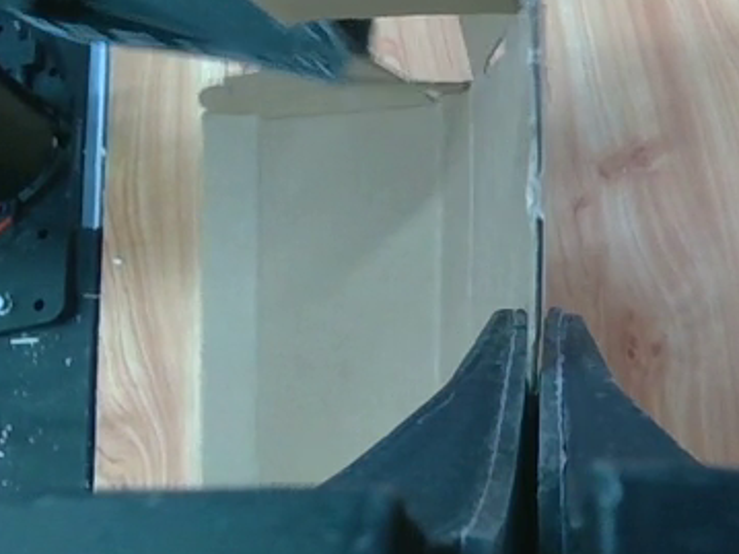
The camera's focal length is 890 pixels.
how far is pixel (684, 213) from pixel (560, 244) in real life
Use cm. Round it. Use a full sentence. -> The distance from pixel (560, 244) to pixel (684, 213) is 6 centimeters.
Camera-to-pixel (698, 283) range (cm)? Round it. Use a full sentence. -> The distance from the camera to pixel (698, 283) is 38 centimeters.
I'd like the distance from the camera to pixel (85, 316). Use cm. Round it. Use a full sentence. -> The camera sees pixel (85, 316) at a depth of 49 centimeters.
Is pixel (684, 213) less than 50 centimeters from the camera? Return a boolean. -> True
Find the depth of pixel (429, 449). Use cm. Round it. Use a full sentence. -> Seen from the camera, pixel (429, 449) lies at a depth of 9 centimeters.
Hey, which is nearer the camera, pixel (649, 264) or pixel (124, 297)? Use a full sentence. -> Between pixel (649, 264) and pixel (124, 297), the one closer to the camera is pixel (649, 264).
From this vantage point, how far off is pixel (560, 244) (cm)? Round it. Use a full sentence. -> The depth at pixel (560, 244) is 41 centimeters.
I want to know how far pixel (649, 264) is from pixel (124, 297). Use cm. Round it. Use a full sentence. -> The Euclidean distance from pixel (649, 264) to pixel (124, 297) measures 27 centimeters.
